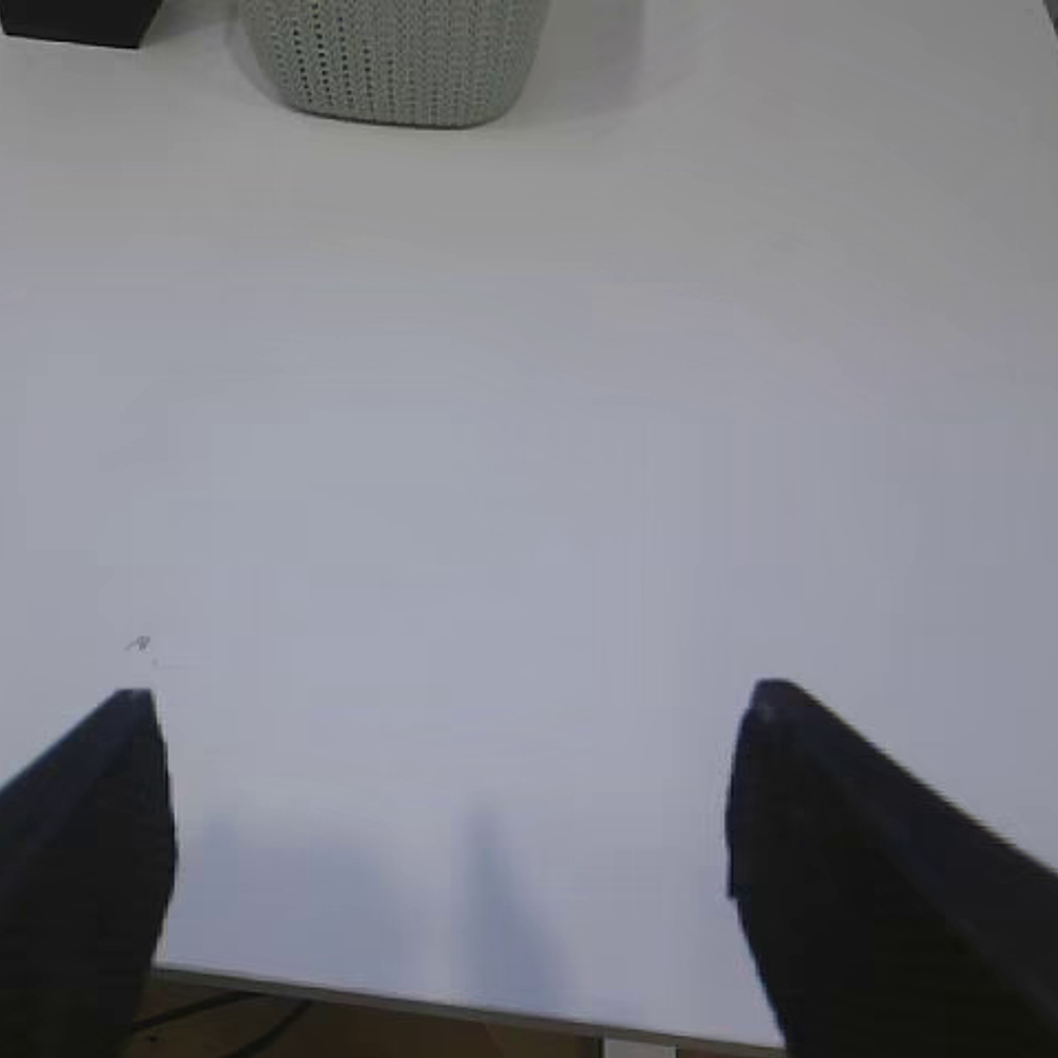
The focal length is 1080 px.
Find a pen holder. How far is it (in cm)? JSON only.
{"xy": [434, 65], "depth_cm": 49.3}
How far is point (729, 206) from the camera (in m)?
0.500
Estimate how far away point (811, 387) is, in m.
0.437
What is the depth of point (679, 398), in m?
0.432
